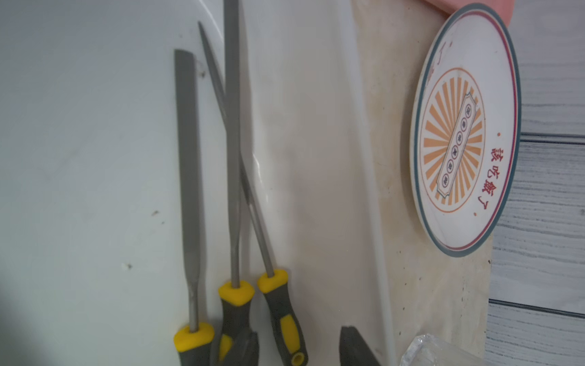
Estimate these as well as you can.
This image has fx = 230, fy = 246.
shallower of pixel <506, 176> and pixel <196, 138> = Pixel <196, 138>.
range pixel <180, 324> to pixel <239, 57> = 11.7 cm.
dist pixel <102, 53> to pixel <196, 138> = 4.0 cm.
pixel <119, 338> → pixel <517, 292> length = 42.7 cm.
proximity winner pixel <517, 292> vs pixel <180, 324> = Pixel <180, 324>.
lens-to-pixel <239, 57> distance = 10.8 cm.
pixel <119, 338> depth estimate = 9.3 cm.
